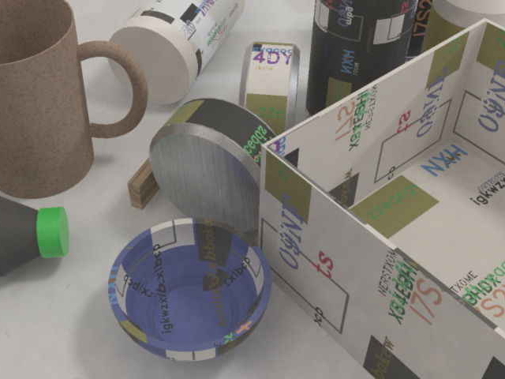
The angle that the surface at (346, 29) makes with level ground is 90 degrees.
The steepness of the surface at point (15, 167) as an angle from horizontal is 87 degrees.
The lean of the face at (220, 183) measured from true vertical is 0 degrees.
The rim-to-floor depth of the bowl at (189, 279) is 4 centimetres.
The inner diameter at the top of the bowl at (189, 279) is 8 centimetres.
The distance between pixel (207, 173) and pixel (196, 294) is 7 centimetres.
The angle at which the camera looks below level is 46 degrees.
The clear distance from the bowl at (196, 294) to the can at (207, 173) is 2 centimetres.
